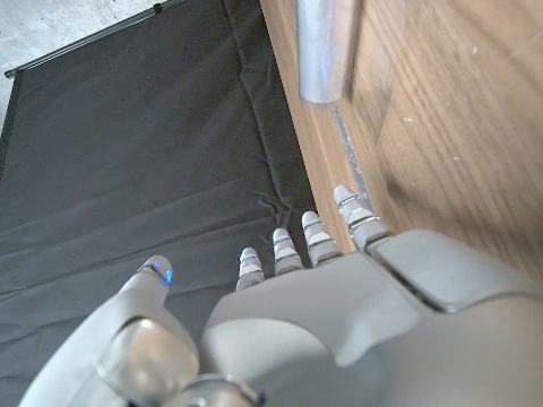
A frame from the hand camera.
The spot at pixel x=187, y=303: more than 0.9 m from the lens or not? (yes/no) no
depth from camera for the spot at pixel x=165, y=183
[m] From the lens, the spot at pixel x=165, y=183 is about 0.593 m away.
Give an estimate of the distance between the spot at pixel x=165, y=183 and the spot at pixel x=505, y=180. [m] Between the spot at pixel x=165, y=183 and the spot at pixel x=505, y=180, the distance is 0.597 m.
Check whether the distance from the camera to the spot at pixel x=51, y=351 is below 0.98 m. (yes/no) yes
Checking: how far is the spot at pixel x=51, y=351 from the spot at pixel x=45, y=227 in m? The estimated distance from the spot at pixel x=45, y=227 to the spot at pixel x=51, y=351 is 0.278 m.
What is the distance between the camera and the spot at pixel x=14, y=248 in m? The distance between the lens and the spot at pixel x=14, y=248 is 0.586 m.
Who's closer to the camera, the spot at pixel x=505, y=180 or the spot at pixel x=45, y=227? The spot at pixel x=505, y=180 and the spot at pixel x=45, y=227 differ in depth, and the closer of them is the spot at pixel x=505, y=180.
